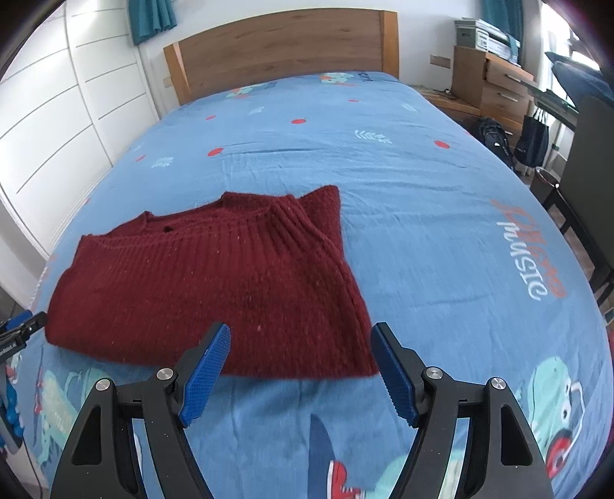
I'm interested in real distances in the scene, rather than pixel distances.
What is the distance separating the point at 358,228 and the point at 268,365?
20.0 centimetres

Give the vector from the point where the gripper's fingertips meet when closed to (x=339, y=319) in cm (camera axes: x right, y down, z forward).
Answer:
(2.9, 1.0, 6.0)

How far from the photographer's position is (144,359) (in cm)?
18.7

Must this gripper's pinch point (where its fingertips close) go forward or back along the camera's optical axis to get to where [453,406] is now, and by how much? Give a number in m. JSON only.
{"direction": "back", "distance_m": 0.076}

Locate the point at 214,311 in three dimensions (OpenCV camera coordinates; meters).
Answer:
(-0.081, 0.045, 0.206)

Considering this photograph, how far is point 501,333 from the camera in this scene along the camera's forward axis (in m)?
0.18

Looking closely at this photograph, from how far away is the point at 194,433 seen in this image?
0.534 ft

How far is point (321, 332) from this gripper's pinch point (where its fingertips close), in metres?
0.06

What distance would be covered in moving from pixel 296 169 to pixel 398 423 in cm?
40.8

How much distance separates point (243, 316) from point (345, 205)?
0.21 m

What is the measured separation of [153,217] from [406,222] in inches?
16.53

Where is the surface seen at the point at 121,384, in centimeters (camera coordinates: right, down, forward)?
(-21.3, 14.3, 19.1)

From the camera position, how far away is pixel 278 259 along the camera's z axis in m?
0.24

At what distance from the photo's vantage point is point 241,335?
0.633 feet

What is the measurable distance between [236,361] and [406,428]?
15.8 centimetres

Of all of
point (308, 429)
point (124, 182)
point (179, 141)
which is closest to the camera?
point (308, 429)

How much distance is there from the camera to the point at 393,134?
0.49m

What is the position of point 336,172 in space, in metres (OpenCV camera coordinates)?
(0.058, -0.157, 0.391)

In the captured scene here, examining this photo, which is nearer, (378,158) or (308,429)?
(308,429)

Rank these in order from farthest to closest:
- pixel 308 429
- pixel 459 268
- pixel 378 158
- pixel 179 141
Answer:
pixel 179 141, pixel 378 158, pixel 459 268, pixel 308 429

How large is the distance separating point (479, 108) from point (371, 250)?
1538mm

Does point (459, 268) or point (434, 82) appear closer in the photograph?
point (459, 268)

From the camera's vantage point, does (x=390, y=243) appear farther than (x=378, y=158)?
No

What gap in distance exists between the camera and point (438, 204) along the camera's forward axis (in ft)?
1.04

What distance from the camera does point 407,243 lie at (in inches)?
10.85

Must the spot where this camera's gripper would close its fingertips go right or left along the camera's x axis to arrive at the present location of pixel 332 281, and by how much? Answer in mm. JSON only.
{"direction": "right", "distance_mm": 25}

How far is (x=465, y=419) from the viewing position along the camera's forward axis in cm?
14.2
